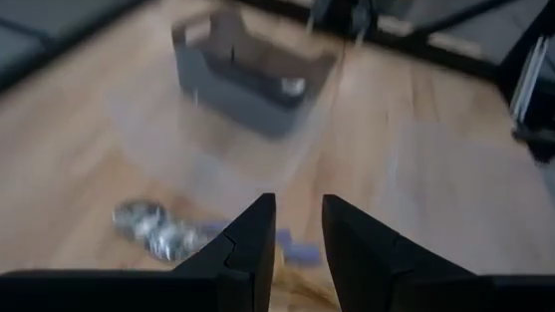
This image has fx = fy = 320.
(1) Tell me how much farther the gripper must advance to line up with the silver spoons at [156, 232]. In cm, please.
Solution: 15.6 centimeters.
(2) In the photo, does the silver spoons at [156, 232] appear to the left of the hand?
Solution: Yes.
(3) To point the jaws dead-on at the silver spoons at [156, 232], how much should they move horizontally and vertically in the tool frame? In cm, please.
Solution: 11.7 centimeters to the left, then 11.2 centimeters down.
